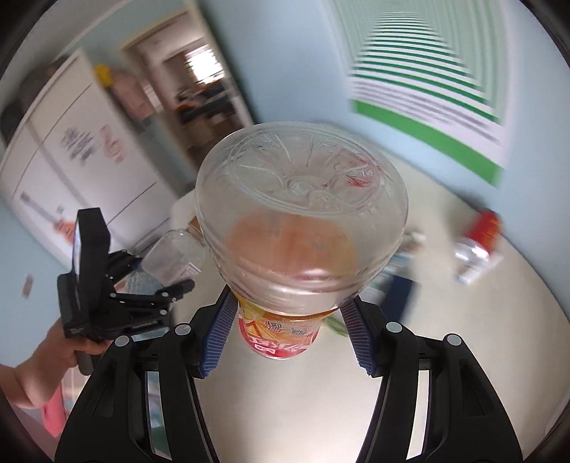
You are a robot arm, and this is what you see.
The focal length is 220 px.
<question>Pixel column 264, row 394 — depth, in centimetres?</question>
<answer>26.7 centimetres</answer>
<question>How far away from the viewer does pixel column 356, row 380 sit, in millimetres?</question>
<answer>246 millimetres</answer>
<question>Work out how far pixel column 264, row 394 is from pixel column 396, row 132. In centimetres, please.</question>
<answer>61.0 centimetres</answer>
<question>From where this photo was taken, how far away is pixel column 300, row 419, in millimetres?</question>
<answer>229 millimetres</answer>
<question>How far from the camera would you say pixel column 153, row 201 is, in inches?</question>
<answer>67.8 inches</answer>
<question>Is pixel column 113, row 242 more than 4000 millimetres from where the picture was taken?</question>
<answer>no</answer>
